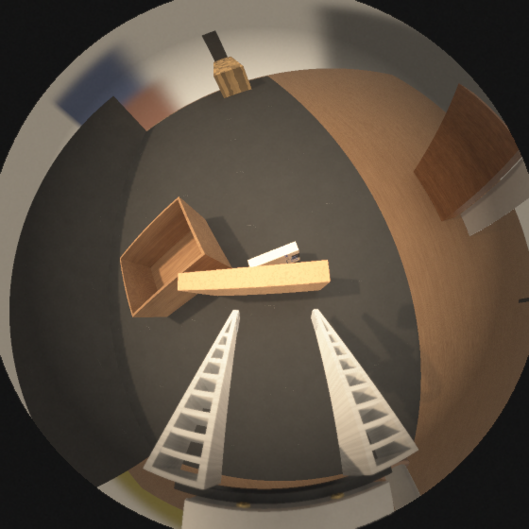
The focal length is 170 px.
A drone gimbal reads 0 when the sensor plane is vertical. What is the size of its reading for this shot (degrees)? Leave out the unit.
72
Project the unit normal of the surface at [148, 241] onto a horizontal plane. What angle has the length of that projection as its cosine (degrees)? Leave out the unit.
0
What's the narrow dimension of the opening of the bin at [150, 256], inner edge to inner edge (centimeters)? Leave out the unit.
14
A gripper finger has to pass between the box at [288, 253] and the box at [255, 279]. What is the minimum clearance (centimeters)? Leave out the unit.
1
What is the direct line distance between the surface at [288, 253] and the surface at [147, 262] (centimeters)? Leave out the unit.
36
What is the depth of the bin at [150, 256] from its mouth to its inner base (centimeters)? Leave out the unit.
10
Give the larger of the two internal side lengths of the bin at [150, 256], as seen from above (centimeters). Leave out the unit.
20
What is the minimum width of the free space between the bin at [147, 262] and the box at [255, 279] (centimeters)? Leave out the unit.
1
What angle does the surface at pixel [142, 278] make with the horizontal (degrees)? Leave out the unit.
90
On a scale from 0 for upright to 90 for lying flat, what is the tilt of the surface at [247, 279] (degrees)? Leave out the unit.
90
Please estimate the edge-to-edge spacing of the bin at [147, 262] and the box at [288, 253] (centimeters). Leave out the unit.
5
